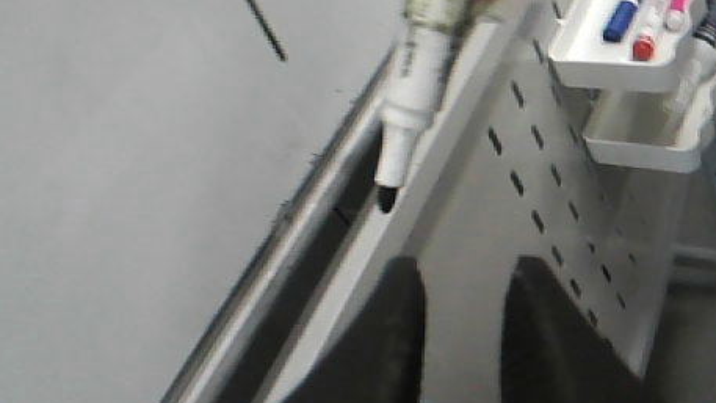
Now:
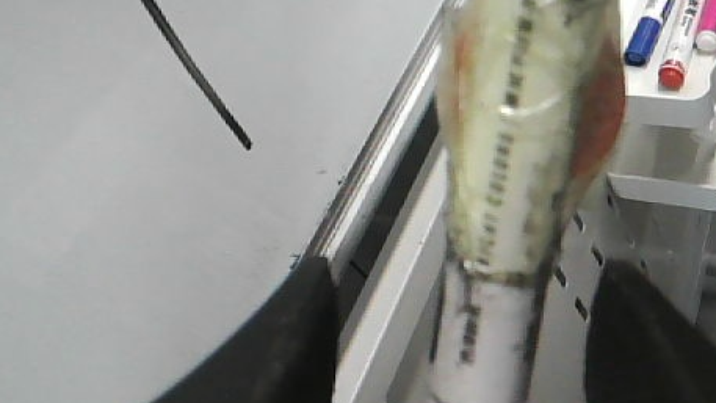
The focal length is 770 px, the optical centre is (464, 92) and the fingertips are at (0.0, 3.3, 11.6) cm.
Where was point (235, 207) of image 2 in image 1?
[272, 107]
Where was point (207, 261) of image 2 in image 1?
[249, 144]
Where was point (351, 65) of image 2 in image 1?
[365, 8]
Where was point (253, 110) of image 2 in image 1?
[288, 32]
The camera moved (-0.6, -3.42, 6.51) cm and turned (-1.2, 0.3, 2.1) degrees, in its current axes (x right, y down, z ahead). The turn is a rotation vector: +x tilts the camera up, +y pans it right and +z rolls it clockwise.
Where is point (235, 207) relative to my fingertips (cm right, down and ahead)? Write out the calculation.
Match in image 1: (272, 107)
Lens distortion: small
Corrected for the turn = (272, 107) rotated by (1.2, -0.3, -2.1) degrees = (268, 98)
Parallax in y = 98 − 207 = -109 px
Pixels from centre = 98 − 92 = 6 px
Depth = (focal length × move down − pixels from centre × move ahead) ÷ parallax = (770 × (-3.42) − 6 × 6.51) ÷ (-109) = (-2633.4 − 39.06) ÷ (-109) = -2672.46 ÷ (-109) = 24.5 cm
Right of the camera = (x − centre x) × depth ÷ focal length = (235 − 464) × 24.5 ÷ 770 = -7.3 cm
Down from the camera = (y − centre y) × depth ÷ focal length = (207 − 92) × 24.5 ÷ 770 = 3.7 cm
From the fingertips = (right, down, depth) − fingertips = (-7.3, 3.7, 24.5) − (0.0, 3.3, 11.6) = (-7.3, 0.4, 12.9) cm
If I closed now, would that point be between the fingertips? no
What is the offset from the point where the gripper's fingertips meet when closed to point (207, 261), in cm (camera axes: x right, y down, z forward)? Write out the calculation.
Match in image 1: (249, 144)
Lens distortion: small
Corrected for the turn = (249, 144) rotated by (1.2, -0.3, -2.1) degrees = (247, 136)
Parallax in y = 136 − 261 = -125 px
Pixels from centre = 136 − 92 = 44 px
Depth = (focal length × move down − pixels from centre × move ahead) ÷ parallax = (770 × (-3.42) − 44 × 6.51) ÷ (-125) = (-2633.4 − 286.44) ÷ (-125) = -2919.84 ÷ (-125) = 23.4 cm
Right of the camera = (x − centre x) × depth ÷ focal length = (207 − 464) × 23.4 ÷ 770 = -7.8 cm
Down from the camera = (y − centre y) × depth ÷ focal length = (261 − 92) × 23.4 ÷ 770 = 5.1 cm
From the fingertips = (right, down, depth) − fingertips = (-7.8, 5.1, 23.4) − (0.0, 3.3, 11.6) = (-7.8, 1.8, 11.8) cm
If I closed now, would that point be between the fingertips? no
